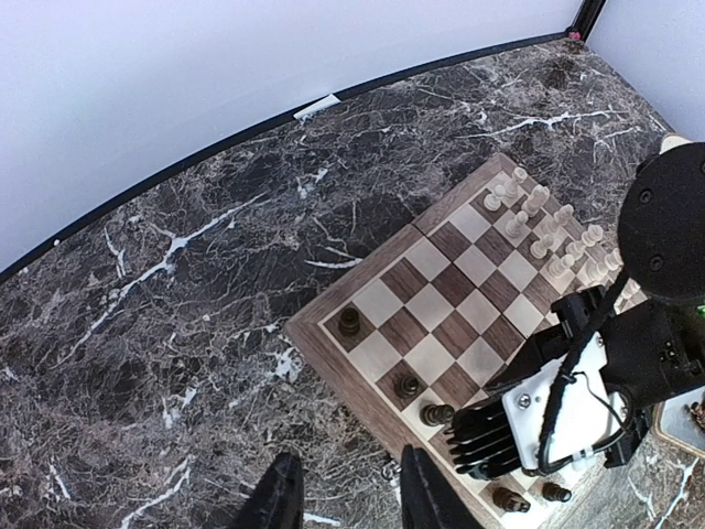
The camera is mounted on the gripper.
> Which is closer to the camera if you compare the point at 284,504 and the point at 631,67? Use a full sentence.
Checking the point at 284,504 against the point at 631,67, the one with less depth is the point at 284,504.
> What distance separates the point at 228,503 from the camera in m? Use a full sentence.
The depth of the point at 228,503 is 0.260 m.
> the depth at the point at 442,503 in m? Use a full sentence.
From where the picture was taken, the point at 442,503 is about 0.063 m away.
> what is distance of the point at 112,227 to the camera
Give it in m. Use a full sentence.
Measured from the camera, the point at 112,227 is 0.360 m away.
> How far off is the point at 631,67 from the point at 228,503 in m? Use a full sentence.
From the point at 228,503 to the point at 631,67 it is 0.905 m.
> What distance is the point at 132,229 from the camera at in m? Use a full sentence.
Along the camera's viewing axis, the point at 132,229 is 0.359 m out.
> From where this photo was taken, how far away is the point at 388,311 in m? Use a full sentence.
The image puts the point at 388,311 at a depth of 0.301 m.
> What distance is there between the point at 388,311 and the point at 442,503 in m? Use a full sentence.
A straight line from the point at 388,311 to the point at 442,503 would be 0.238 m long.
